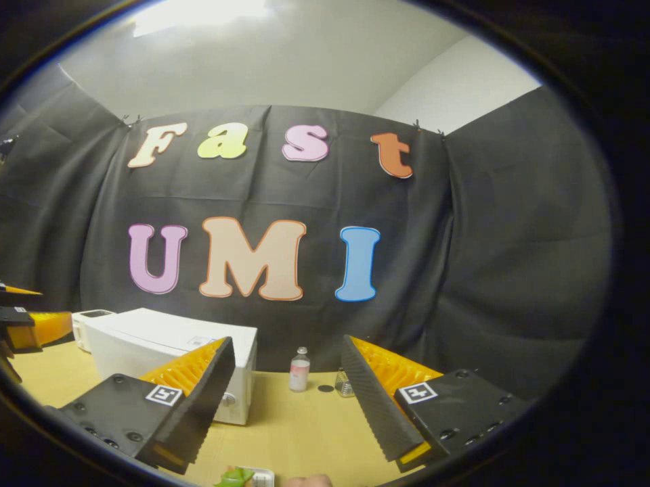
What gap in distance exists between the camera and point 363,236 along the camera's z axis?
32.20 inches

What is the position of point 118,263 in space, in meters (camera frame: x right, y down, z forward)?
(-0.777, 0.083, 0.538)

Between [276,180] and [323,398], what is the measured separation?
0.90 m

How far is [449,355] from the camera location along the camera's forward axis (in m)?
0.69

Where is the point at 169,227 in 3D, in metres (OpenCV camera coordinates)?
(-0.565, -0.072, 0.646)

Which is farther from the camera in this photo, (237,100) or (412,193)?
(237,100)

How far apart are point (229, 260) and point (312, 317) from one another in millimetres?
378

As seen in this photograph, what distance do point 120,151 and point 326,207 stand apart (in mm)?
1013

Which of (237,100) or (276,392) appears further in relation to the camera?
(237,100)

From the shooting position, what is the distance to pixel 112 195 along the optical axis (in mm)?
522

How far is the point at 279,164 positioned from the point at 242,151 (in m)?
0.17

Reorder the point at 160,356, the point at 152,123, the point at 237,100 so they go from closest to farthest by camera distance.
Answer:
the point at 160,356
the point at 152,123
the point at 237,100

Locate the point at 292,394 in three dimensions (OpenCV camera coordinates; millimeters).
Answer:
(-81, 559, 538)

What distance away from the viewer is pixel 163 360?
0.953 ft

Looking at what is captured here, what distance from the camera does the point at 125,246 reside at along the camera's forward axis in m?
0.56

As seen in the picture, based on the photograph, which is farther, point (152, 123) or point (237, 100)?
point (237, 100)

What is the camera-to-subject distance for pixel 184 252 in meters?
0.66

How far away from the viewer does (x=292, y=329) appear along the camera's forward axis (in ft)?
2.37

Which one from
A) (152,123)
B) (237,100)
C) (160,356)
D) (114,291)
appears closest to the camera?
(160,356)

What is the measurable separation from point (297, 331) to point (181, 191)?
0.75 m

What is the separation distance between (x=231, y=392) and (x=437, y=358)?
2.770 ft

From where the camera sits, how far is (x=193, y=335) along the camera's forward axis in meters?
0.43

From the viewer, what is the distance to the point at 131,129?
23.11 inches
